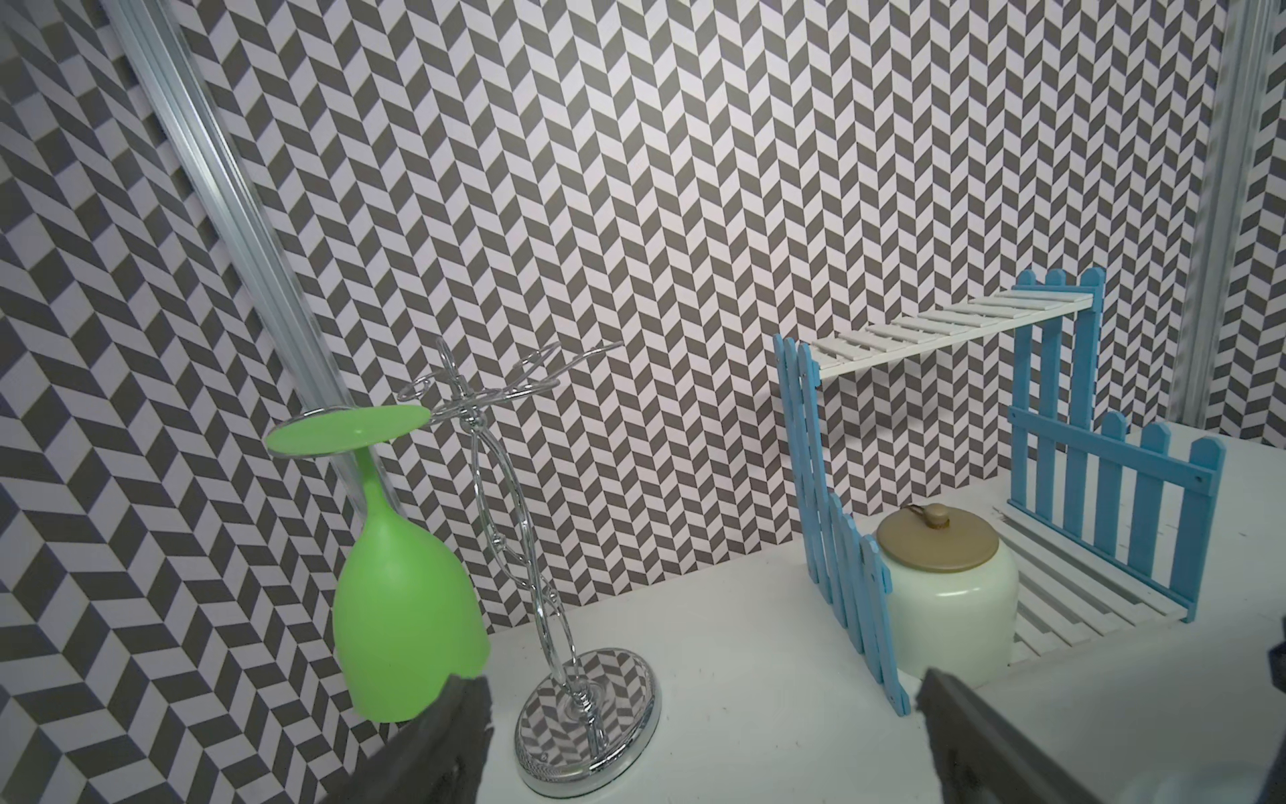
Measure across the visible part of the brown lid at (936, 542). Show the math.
True span ≈ 5.9 cm
Edges: (930, 571), (944, 505)
Span in pixels = √((944 - 930)² + (571 - 505)²) = 67 px
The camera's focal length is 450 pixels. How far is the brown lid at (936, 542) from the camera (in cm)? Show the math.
Depth = focal length × true span / span in pixels = 450 × 5.9 / 67 = 39.6 cm
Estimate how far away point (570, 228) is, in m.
0.516
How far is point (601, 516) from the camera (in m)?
0.622
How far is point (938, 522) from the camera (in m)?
0.402
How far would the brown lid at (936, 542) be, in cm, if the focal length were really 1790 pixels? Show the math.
Depth = focal length × true span / span in pixels = 1790 × 5.9 / 67 = 157.6 cm
